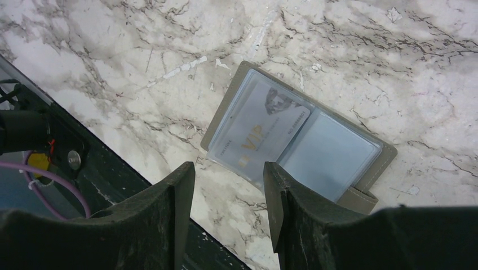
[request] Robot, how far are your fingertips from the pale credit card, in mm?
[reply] 88 millimeters away.
